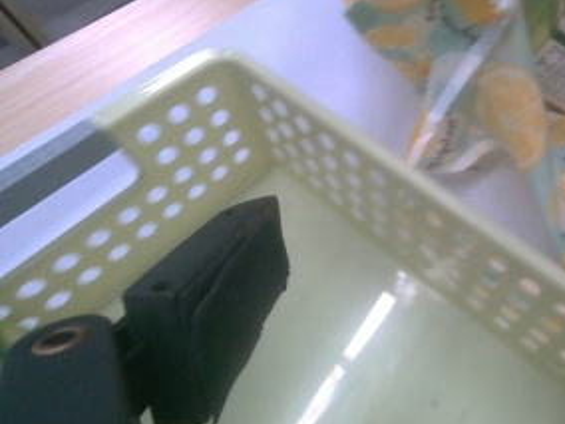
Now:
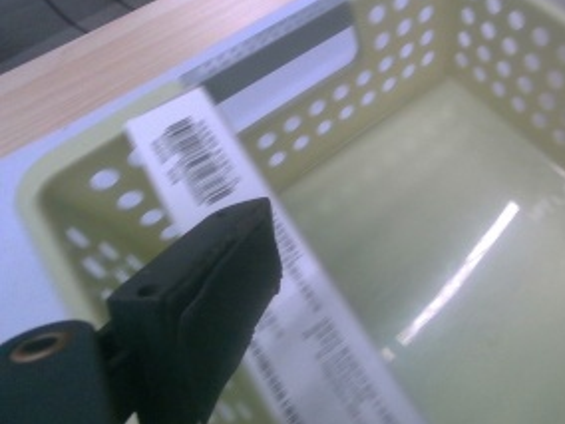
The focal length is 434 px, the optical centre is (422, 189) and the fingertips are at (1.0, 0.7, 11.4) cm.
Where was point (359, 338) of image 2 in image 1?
out of view
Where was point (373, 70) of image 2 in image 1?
[167, 185]
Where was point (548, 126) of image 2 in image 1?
[366, 220]
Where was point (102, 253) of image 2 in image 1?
out of view
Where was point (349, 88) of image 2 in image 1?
[139, 209]
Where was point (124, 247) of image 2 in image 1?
out of view
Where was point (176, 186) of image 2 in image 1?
out of view
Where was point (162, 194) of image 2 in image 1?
out of view
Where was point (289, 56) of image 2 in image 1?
[46, 192]
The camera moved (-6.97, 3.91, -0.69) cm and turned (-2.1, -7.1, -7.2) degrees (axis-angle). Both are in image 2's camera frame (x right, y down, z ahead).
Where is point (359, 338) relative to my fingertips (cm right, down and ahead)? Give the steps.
In image 1: out of view, so can't triangulate
Depth by eye ≈ 11.2 cm
Right of the camera = (x - centre x) * depth / focal length = (359 - 422) * 11.2 / 434 = -1.6 cm
Down from the camera = (y - centre y) * depth / focal length = (338 - 189) * 11.2 / 434 = 3.8 cm
From the fingertips = (right, down, depth) - fingertips = (-1.6, 3.8, 11.2) - (1.0, 0.7, 11.4) = (-2.6, 3.1, -0.2) cm
If I closed now, would that point be between the fingertips? no
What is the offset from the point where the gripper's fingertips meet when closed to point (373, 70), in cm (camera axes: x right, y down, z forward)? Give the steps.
In image 1: (167, 185)
Lens distortion: small
Corrected for the turn = (167, 185) rotated by (2.1, 7.1, 7.2) degrees = (237, 143)
Parallax in x = 237 - 373 = -136 px
Pixels from centre = 237 - 422 = -185 px
Depth = (focal length * move right - pixels from centre * move ahead) / parallax = (434 * (-6.97) - (-185) * (-0.69)) / (-136) = (-3024.98 - 127.65) / (-136) = -3152.63 / (-136) = 23.2 cm
Right of the camera = (x - centre x) * depth / focal length = (373 - 422) * 23.2 / 434 = -2.6 cm
Down from the camera = (y - centre y) * depth / focal length = (70 - 189) * 23.2 / 434 = -6.4 cm
From the fingertips = (right, down, depth) - fingertips = (-2.6, -6.4, 23.2) - (1.0, 0.7, 11.4) = (-3.6, -7.1, 11.8) cm
If I closed now, would that point be between the fingertips? no
